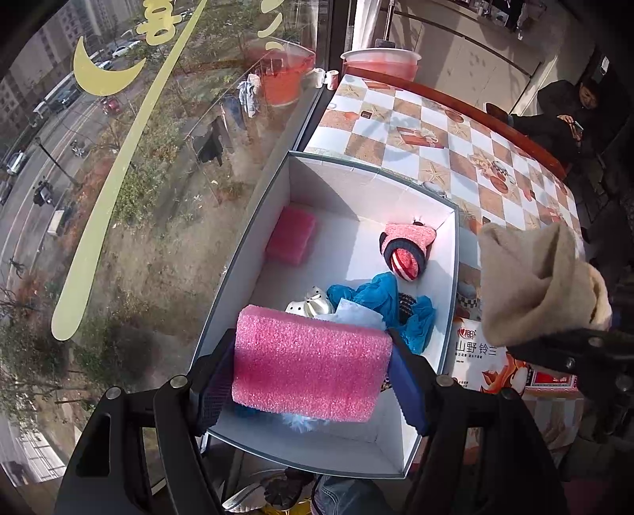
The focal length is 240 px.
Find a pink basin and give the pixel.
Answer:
[380,63]

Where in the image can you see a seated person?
[571,115]

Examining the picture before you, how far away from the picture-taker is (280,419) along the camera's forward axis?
9.43 inches

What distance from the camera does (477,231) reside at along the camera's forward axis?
33.4 cm

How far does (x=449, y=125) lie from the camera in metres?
0.416

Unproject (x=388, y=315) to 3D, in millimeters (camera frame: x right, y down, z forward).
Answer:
(71, 42, 214)

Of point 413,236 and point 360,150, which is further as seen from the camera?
point 360,150

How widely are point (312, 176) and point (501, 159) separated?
0.486 meters

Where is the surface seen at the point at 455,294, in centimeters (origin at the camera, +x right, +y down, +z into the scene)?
(13.7, 2.3, 20.3)

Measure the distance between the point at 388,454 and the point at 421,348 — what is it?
119mm

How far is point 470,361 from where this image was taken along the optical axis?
0.679ft

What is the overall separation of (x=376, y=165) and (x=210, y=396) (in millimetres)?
393

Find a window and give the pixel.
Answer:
[119, 159]

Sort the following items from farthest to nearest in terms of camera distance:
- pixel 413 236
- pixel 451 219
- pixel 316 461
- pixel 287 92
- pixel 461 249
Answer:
pixel 287 92, pixel 461 249, pixel 413 236, pixel 451 219, pixel 316 461

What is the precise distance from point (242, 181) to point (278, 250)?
31.95 inches

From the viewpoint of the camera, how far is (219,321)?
0.200 metres

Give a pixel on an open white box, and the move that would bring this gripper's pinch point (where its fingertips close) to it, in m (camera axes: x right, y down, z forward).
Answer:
(357,174), offset (0.052, -0.141, 0.124)

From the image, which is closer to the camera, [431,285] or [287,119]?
[431,285]

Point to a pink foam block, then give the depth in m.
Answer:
[309, 365], 0.096 m

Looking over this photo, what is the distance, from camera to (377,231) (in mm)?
320

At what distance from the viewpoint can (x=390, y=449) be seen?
0.190 metres

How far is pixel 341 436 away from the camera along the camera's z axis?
9.33 inches
